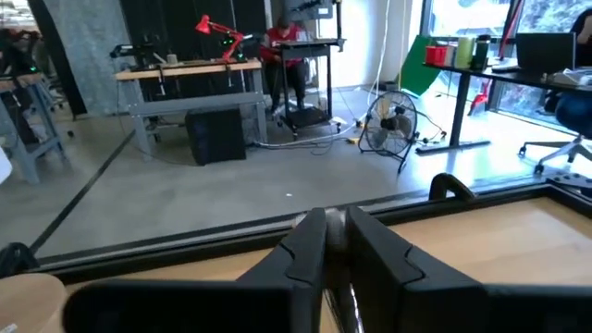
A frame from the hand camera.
Looking through the camera, the surface at (x=98, y=82) is about 4.60 m away.
The distance from the camera to the surface at (x=510, y=29) is 3.13 m.
The distance of the surface at (x=98, y=82) from the surface at (x=510, y=29) is about 5.54 m.
